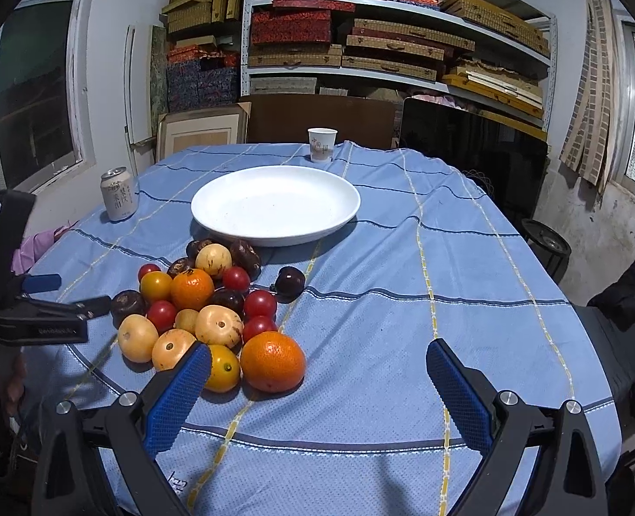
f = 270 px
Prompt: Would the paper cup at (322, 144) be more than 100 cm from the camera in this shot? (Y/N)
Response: N

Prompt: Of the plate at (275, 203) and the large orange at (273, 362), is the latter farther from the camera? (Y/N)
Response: N

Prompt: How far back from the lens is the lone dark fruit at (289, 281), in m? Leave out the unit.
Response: 0.262

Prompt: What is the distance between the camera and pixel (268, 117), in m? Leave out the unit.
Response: 1.372

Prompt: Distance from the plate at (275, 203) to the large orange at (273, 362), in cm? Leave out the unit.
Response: 30.8

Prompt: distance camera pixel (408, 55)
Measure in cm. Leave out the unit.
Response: 110.5

